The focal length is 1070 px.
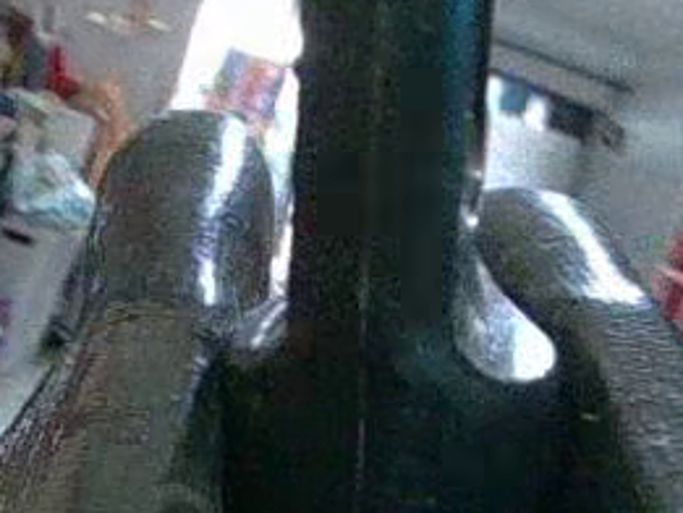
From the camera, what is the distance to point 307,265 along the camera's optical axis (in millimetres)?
63

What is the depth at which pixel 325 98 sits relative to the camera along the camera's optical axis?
6.1 centimetres

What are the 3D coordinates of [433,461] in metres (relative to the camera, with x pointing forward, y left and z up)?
(0.064, -0.005, -0.012)

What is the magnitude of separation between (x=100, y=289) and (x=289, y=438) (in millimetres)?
18

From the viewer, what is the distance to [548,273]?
7.6 centimetres

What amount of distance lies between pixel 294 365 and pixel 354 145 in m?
0.014

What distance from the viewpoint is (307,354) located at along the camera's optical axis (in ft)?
0.210

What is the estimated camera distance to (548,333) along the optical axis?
72mm

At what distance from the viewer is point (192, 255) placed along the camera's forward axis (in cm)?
7.5

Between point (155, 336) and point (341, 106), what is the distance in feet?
0.064

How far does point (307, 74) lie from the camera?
6.2 centimetres

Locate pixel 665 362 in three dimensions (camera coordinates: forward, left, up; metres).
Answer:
(0.068, -0.020, -0.006)

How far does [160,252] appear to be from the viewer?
0.075 m

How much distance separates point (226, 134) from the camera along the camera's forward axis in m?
0.093

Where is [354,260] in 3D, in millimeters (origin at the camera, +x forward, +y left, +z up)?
(62, -1, 0)
